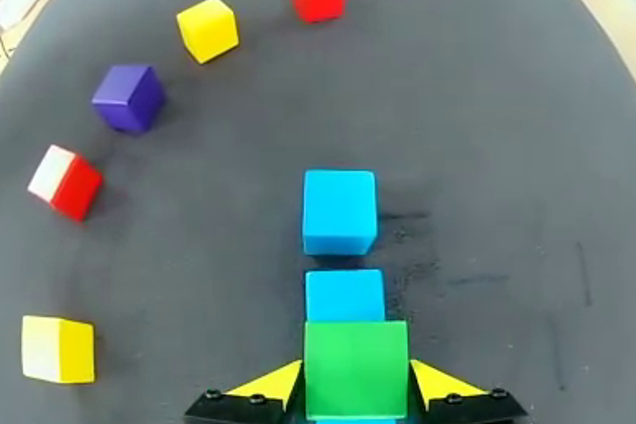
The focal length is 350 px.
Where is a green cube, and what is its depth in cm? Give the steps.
Position in the image: (355, 367)
Endpoints: (304, 370), (408, 370)
Span in the image = 408 − 304 = 104 px
Real span ≈ 2.8 cm
Distance from the camera = focal length × real span / span in the image = 350 × 2.8 / 104 = 9.4 cm
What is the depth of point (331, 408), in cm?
8.7
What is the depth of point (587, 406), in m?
0.159
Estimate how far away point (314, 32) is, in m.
0.211
